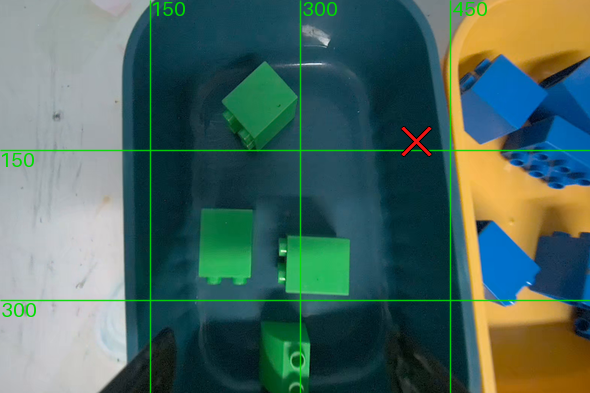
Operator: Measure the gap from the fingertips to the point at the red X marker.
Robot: 124 mm, roughly.
